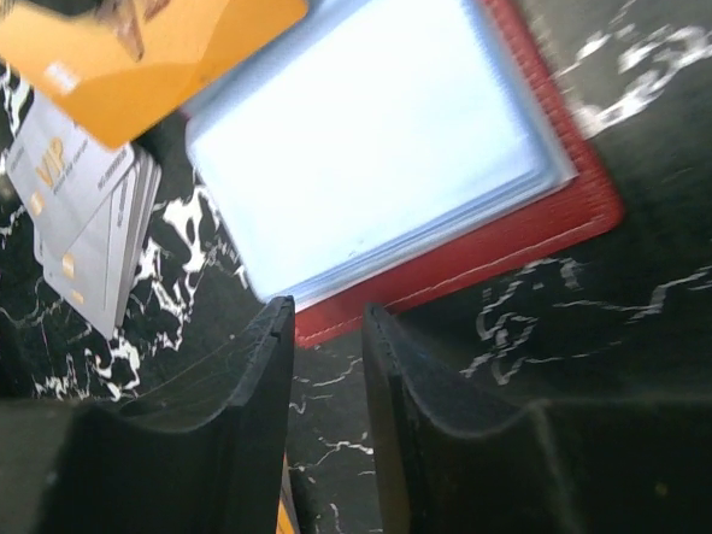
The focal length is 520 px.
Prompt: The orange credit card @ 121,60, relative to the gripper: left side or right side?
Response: My answer: left.

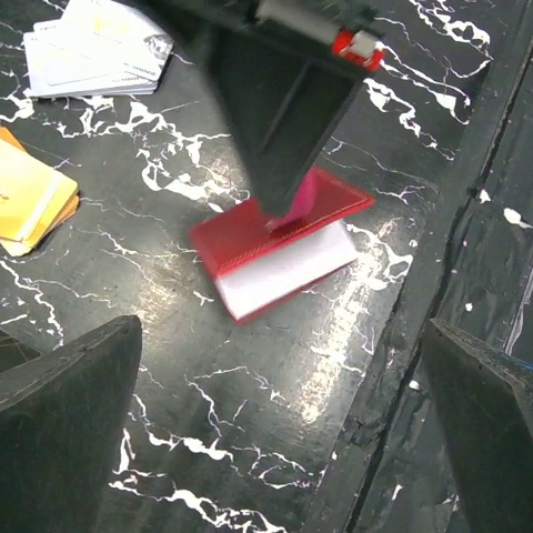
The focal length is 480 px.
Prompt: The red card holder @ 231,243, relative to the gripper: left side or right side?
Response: My answer: left.

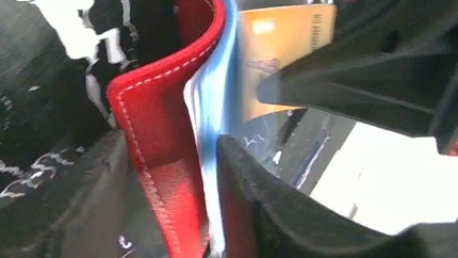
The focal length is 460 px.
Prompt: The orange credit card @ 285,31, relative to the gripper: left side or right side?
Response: My answer: right.

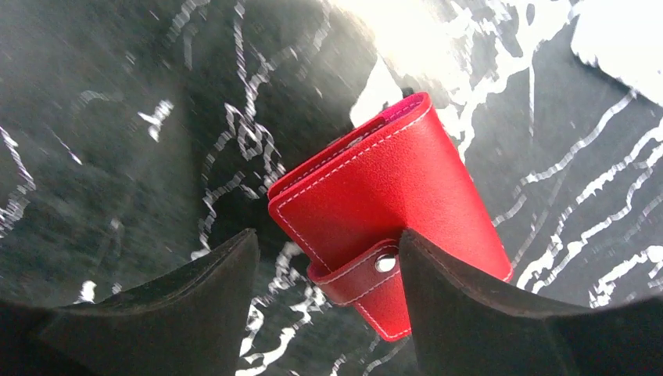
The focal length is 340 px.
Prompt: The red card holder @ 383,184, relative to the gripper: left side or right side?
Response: My answer: right.

